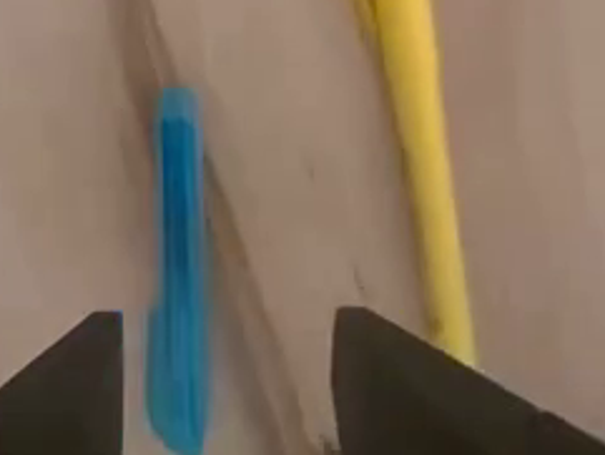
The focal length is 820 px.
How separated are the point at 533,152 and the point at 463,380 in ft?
0.41

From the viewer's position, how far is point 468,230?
0.20 meters

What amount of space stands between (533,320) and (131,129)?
10.8cm

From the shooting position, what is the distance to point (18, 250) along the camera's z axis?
18.6 cm

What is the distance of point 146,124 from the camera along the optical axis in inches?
7.34

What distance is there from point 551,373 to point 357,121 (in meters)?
0.08

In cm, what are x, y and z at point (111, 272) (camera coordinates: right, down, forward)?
(-4.6, 1.1, 19.1)

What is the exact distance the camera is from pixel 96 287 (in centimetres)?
19.1

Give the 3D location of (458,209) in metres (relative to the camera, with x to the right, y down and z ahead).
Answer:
(0.036, -0.004, 0.202)

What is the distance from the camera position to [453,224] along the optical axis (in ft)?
0.65

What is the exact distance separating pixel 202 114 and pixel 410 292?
0.218 ft

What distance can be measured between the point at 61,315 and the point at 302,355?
60 millimetres

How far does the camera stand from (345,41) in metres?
0.19

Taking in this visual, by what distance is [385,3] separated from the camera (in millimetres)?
185

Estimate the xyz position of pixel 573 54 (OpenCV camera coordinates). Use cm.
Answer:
(6.2, -4.0, 20.1)

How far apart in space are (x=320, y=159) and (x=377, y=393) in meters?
0.11

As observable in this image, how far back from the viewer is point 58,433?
0.219 feet

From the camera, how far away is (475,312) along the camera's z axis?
0.21 meters
